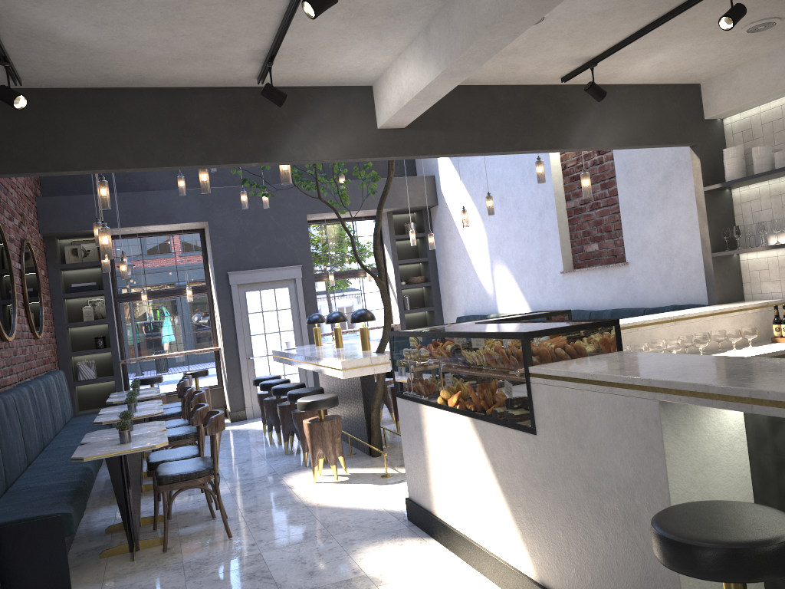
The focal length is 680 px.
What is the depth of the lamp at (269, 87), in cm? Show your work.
Opposite edges: (268, 68), (285, 100)
Real span ≈ 21.2 cm
Span in the image = sqrt((285 - 268)^2 + (100 - 68)^2) = 36 px
Distance from the camera = focal length * real span / span in the image = 680 * 21.2 / 36 = 400.4 cm
